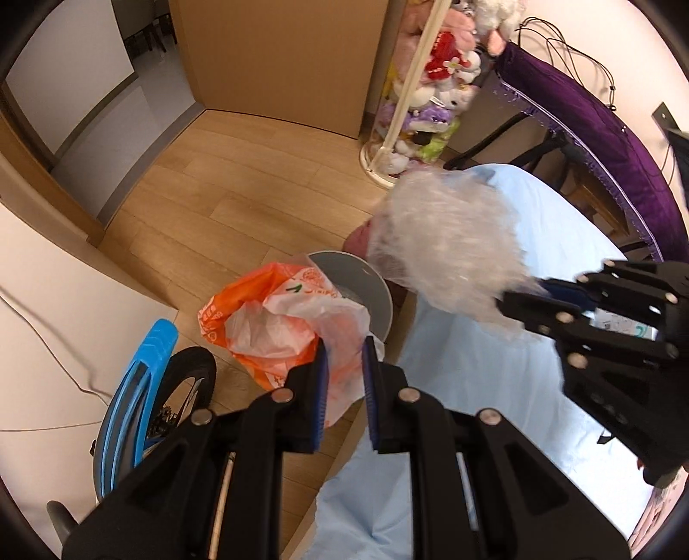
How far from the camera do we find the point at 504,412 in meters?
0.25

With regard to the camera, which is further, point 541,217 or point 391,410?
point 541,217

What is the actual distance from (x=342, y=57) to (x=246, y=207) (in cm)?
60.5

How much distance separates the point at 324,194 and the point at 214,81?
767 millimetres

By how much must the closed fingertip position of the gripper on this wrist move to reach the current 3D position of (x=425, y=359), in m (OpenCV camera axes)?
(0.103, 0.068, 0.188)

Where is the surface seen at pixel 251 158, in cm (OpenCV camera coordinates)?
(-36.6, -47.0, 90.3)

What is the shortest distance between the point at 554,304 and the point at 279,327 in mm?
131

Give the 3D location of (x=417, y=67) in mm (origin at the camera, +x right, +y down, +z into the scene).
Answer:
(172, -511, 467)

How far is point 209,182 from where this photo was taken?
85.4cm

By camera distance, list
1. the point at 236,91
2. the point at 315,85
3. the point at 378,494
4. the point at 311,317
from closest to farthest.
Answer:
the point at 311,317, the point at 378,494, the point at 315,85, the point at 236,91

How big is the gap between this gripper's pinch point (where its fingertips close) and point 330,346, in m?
0.02

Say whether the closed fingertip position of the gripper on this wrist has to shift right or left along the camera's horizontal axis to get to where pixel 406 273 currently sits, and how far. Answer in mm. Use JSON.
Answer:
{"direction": "right", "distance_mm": 33}

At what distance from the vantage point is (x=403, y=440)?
0.208 feet

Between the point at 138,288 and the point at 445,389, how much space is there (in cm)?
74.4

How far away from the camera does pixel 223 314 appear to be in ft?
0.36

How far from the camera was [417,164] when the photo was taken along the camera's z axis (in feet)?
2.68

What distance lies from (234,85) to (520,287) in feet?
4.02

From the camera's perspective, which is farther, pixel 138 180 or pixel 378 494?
pixel 138 180

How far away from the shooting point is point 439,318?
0.33m

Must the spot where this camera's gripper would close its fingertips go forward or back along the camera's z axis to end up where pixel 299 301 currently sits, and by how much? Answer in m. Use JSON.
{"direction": "back", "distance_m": 0.022}

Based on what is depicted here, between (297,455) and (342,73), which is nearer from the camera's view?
(297,455)

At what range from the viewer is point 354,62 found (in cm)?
63.1

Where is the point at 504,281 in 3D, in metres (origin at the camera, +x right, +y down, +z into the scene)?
(0.089, 0.001, 0.130)

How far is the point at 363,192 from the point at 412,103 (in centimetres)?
38.0

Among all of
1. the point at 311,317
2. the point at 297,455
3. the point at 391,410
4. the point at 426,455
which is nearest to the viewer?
the point at 426,455

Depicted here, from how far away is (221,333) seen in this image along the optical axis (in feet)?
0.39

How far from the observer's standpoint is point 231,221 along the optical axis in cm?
81.4
